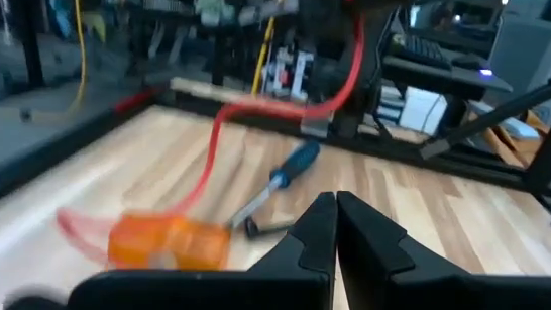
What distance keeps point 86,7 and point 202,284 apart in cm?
226.1

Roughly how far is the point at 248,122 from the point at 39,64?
2.70m

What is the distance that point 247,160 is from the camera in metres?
0.52

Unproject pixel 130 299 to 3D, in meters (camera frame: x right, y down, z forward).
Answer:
(-0.015, 0.015, 0.036)

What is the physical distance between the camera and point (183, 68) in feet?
9.40

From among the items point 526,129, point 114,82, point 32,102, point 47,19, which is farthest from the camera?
point 47,19

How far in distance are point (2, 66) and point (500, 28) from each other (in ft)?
11.11

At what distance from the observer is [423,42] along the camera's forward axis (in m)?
1.03

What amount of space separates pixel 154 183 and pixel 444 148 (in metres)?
0.48

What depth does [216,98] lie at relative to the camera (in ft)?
2.24

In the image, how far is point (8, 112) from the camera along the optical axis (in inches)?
84.62

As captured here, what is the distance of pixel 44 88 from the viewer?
2.58m

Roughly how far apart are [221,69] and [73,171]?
200.2 cm

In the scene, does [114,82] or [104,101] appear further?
[114,82]

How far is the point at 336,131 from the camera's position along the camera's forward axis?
1.992ft

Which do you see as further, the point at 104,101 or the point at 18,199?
the point at 104,101

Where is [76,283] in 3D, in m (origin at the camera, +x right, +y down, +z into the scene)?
(-0.168, 0.108, 0.287)

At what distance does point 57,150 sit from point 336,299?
0.38m

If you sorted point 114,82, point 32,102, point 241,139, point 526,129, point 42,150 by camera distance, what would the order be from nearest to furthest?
1. point 42,150
2. point 241,139
3. point 526,129
4. point 32,102
5. point 114,82

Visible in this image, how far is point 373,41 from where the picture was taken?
506 millimetres

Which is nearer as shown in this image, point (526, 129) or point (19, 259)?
point (19, 259)

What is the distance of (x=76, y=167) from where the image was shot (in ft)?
1.41

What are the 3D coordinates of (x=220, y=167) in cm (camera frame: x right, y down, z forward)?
(-7.9, 1.8, 48.5)
